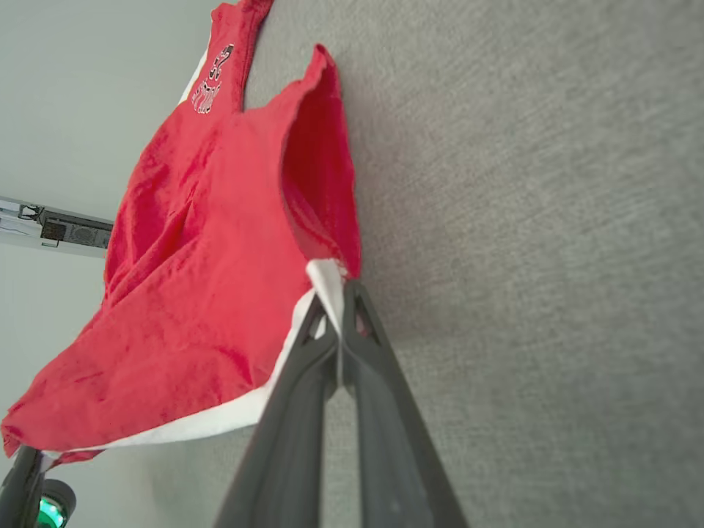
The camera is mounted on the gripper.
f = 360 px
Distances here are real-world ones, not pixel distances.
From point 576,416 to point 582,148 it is 7 cm.
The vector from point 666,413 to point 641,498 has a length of 2 cm.
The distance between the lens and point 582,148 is 10 cm.
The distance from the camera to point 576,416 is 10 cm.
